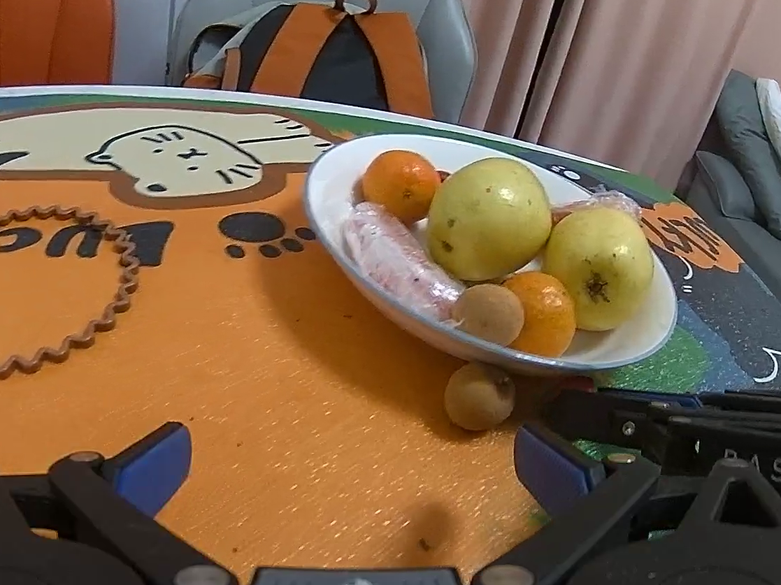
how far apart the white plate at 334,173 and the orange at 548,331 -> 138 mm.
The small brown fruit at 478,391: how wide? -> 27 mm.
